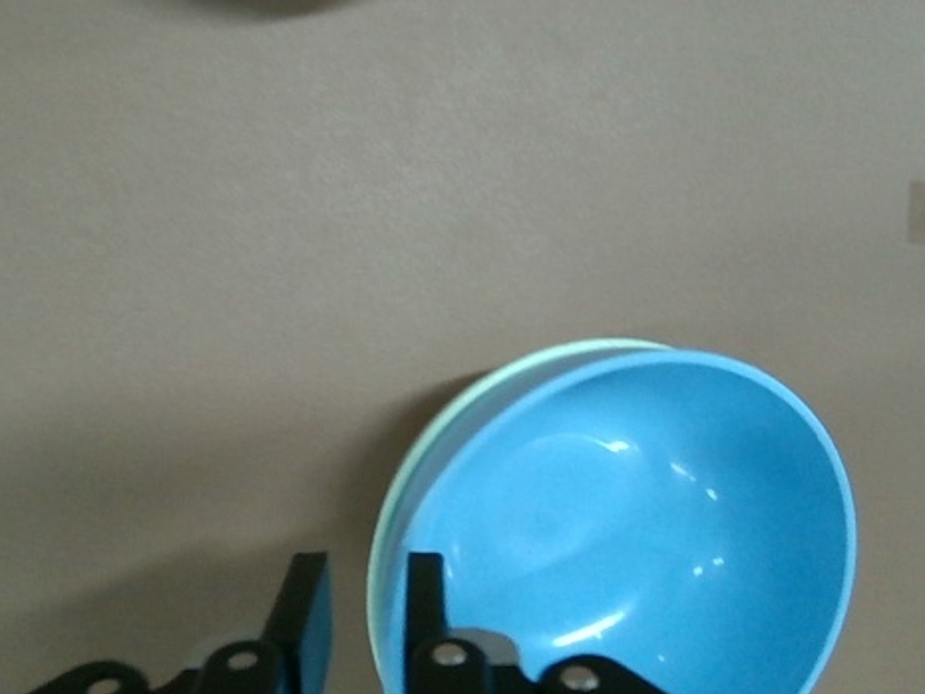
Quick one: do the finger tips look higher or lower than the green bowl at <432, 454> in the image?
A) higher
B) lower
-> B)
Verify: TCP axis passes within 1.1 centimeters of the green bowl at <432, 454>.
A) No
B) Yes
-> A)
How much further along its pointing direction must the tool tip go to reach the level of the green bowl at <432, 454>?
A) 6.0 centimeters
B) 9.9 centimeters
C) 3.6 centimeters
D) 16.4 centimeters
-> C)
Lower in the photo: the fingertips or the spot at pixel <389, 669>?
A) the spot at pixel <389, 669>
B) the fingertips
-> A)
